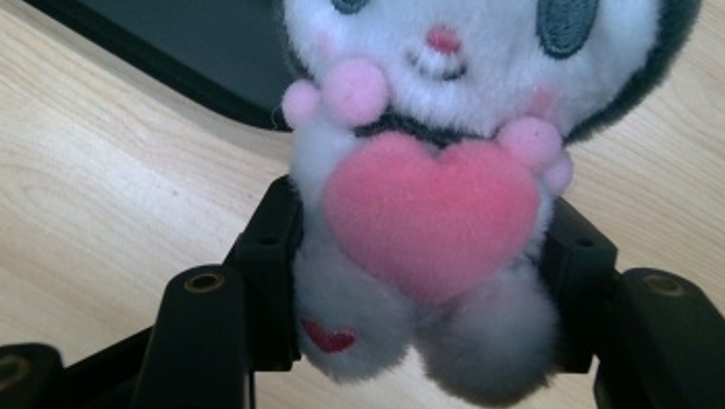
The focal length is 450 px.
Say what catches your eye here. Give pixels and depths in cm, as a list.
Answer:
- plush toy [449, 150]: 7.7 cm

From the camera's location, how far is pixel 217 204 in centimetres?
24.2

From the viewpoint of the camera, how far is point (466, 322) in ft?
0.257

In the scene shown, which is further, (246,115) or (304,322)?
(246,115)

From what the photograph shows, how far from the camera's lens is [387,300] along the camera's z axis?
0.080 metres

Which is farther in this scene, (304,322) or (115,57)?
(115,57)

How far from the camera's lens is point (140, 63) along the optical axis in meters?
0.231

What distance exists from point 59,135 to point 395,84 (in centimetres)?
23.4

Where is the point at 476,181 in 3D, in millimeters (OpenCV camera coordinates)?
(19, -4, 74)

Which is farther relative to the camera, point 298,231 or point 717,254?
point 717,254

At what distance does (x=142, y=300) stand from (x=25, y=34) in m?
0.151

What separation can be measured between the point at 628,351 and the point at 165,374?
6.4 cm

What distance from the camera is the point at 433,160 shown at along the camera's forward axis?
0.076m

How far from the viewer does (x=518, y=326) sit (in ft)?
0.253

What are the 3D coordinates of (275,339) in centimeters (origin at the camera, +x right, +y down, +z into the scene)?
(-1.6, 2.4, 8.2)

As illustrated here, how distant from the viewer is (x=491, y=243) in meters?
0.075

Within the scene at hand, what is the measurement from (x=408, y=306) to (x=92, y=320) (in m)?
0.238

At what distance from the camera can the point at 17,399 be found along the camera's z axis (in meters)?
0.052
